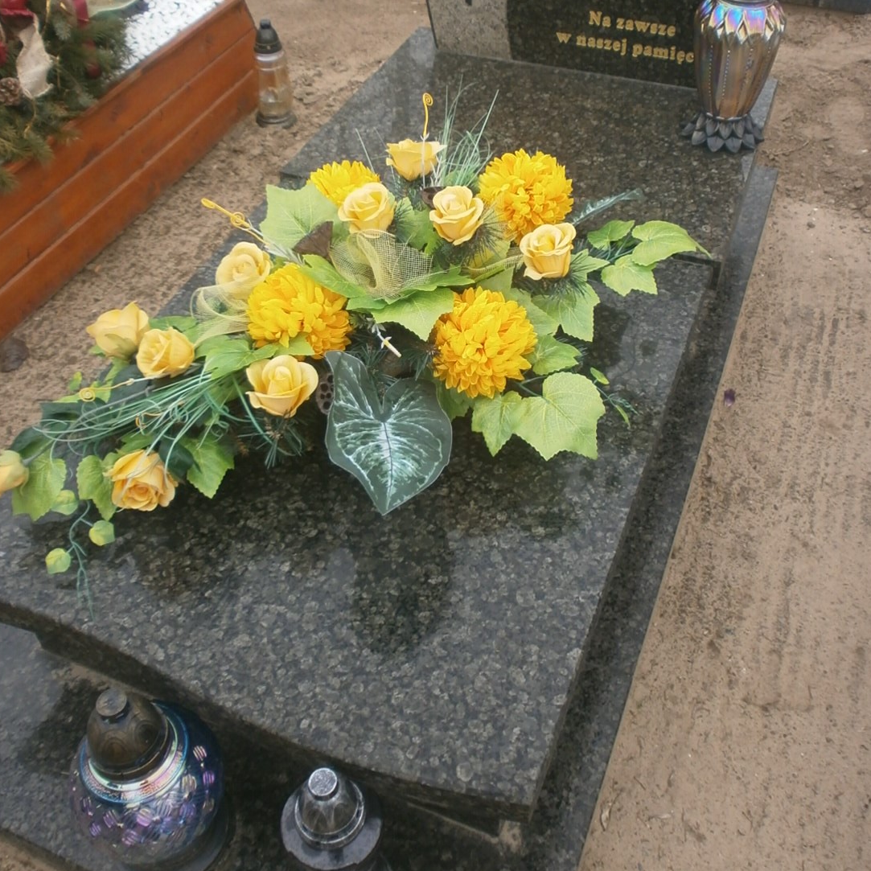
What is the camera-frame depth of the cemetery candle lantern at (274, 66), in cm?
269.7
